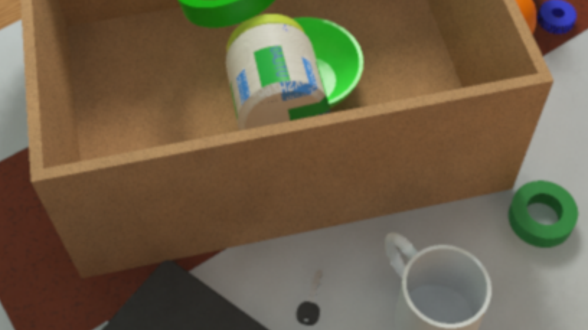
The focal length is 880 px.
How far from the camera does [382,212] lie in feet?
2.642

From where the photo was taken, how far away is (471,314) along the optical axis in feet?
2.485

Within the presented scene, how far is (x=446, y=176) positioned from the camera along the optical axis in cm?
77.3

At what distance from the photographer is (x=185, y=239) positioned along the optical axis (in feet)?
2.514

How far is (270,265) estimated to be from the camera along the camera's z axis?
2.587 ft

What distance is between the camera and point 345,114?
66.5 centimetres

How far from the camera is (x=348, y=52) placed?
34.65 inches
